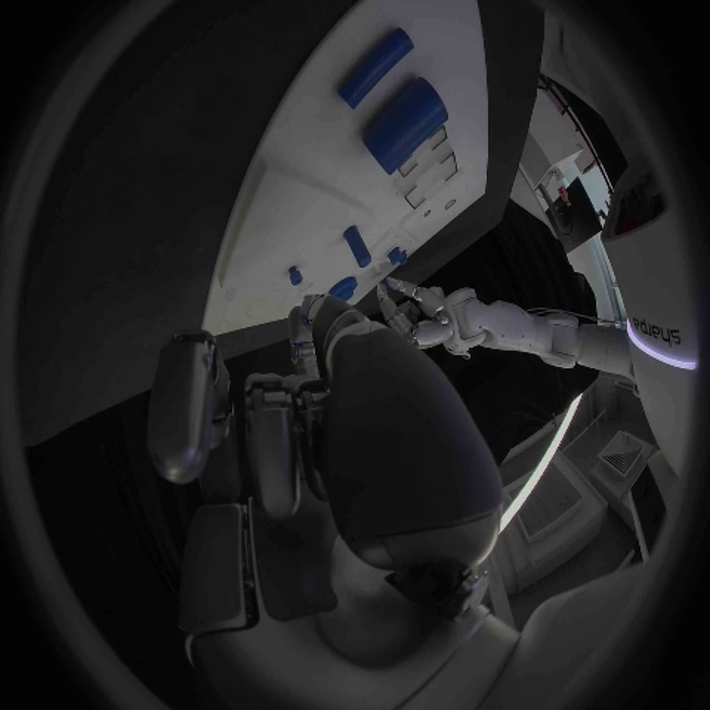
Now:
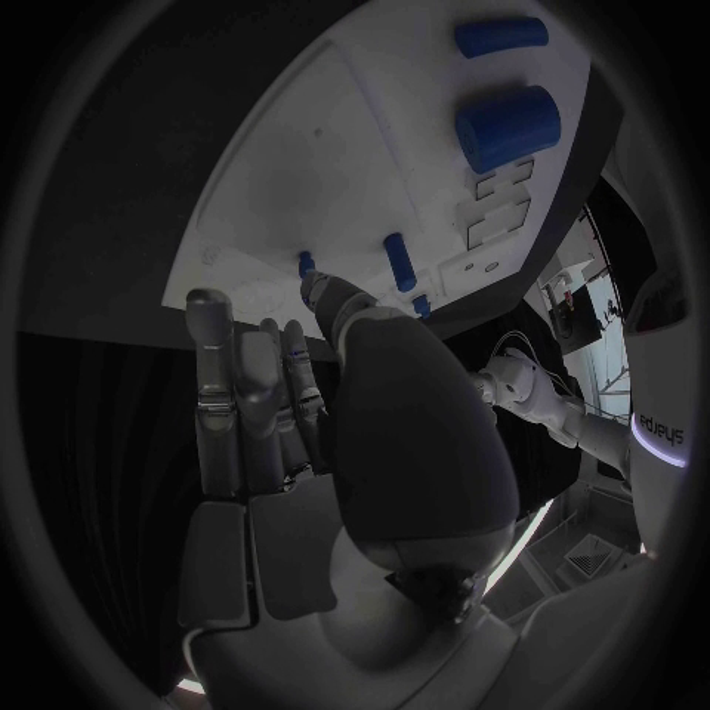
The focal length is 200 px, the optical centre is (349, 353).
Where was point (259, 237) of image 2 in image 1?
[260, 274]
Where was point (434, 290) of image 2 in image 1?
[404, 240]
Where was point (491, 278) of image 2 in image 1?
[455, 212]
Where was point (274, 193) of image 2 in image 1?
[262, 249]
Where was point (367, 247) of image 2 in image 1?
[334, 242]
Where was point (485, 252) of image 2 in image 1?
[435, 199]
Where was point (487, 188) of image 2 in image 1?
[410, 164]
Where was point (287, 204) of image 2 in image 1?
[272, 250]
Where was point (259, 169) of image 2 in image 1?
[250, 243]
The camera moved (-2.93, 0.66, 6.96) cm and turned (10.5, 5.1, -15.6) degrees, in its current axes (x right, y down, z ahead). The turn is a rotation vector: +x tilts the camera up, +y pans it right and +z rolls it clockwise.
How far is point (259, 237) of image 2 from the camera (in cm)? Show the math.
Match in image 1: (260, 274)
Lens distortion: too large to triangulate
Depth by eye: about 11.2 cm
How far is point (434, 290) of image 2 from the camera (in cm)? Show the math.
Match in image 1: (404, 240)
Lens distortion: too large to triangulate
Depth by eye: about 27.7 cm
